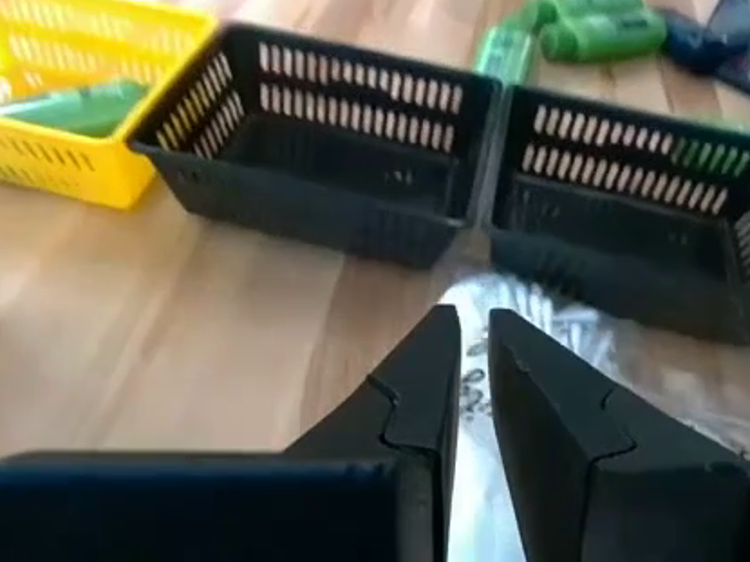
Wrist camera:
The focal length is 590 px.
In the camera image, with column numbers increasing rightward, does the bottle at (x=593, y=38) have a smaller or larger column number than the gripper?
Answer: larger
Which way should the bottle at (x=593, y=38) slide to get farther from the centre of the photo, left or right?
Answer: right
